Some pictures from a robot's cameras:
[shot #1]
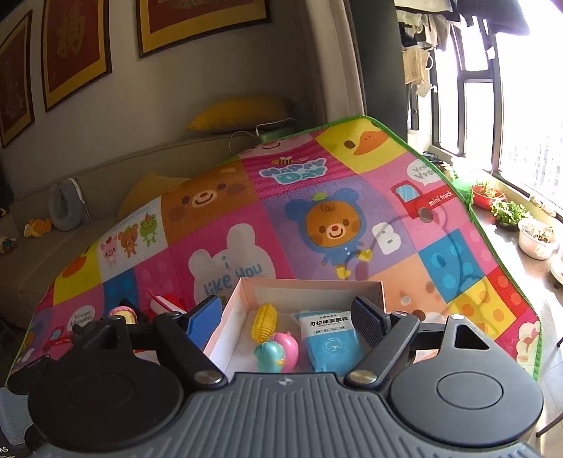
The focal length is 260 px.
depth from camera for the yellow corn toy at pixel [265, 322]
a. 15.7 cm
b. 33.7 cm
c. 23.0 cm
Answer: b
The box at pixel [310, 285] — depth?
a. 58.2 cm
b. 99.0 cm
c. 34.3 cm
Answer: c
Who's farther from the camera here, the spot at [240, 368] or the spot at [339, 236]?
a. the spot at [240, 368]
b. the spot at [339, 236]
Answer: b
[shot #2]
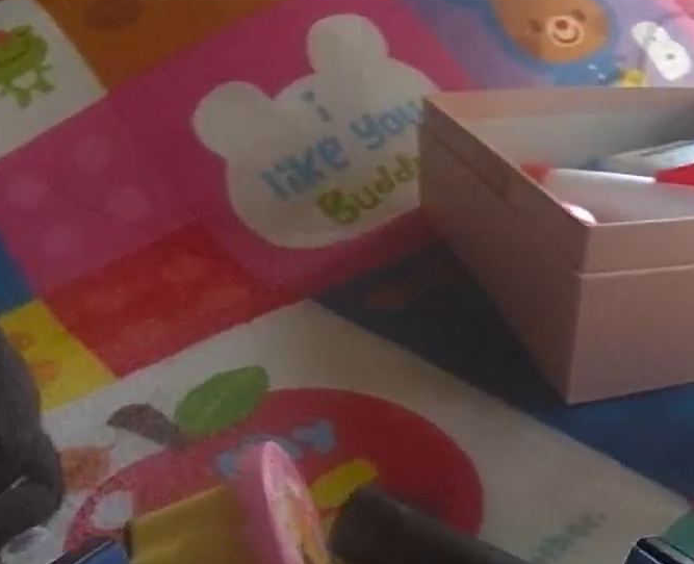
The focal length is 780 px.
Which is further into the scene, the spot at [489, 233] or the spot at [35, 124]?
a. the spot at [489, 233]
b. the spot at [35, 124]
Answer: b
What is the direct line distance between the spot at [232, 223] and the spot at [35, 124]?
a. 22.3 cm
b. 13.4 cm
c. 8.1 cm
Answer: b
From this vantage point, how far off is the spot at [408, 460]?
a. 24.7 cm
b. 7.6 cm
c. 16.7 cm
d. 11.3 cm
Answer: a
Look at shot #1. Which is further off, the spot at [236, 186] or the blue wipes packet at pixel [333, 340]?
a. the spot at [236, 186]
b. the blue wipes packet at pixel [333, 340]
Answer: a
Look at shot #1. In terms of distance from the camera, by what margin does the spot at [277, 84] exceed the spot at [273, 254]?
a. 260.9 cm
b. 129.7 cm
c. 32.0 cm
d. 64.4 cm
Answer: d
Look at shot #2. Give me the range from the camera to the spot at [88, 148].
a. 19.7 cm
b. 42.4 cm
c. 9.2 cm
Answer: b
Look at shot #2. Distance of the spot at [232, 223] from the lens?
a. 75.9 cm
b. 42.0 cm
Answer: b
